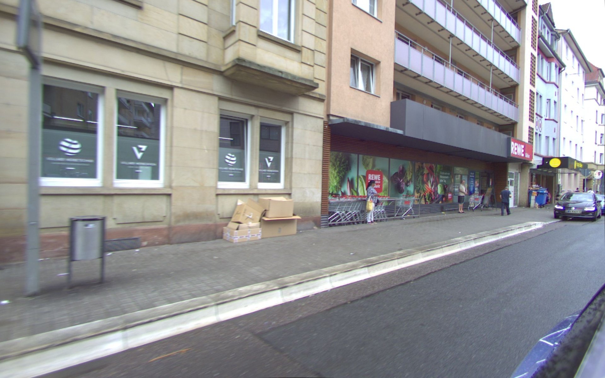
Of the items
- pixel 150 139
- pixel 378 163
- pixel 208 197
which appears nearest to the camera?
pixel 150 139

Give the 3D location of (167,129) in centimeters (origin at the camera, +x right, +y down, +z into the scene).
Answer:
(-282, -115, 677)

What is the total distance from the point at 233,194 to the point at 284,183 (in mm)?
1796

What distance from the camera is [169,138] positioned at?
22.4 ft

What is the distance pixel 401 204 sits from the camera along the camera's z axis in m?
13.7

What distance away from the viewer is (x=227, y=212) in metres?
7.71

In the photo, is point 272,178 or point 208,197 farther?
point 272,178

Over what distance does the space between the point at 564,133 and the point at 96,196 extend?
3969cm

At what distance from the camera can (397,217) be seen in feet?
44.5

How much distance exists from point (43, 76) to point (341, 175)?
9361 mm

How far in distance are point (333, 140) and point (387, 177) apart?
3.72 meters

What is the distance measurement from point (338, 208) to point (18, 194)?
813 cm

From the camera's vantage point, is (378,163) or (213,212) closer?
(213,212)

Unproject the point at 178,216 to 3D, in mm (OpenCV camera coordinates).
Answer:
(-2645, 663, 6874)

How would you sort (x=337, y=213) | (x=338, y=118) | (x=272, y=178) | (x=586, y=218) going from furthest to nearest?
(x=586, y=218)
(x=337, y=213)
(x=338, y=118)
(x=272, y=178)

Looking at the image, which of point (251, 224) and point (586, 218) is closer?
point (251, 224)

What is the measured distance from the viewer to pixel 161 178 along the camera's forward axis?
6.94 m

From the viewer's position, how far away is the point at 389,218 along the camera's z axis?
1341cm

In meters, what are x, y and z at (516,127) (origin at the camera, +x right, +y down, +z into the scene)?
(15.79, -4.01, 22.62)

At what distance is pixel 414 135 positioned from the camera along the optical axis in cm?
1170

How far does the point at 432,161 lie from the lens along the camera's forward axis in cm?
1630

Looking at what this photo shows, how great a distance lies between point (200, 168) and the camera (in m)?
7.16

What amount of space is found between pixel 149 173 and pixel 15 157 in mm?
2208
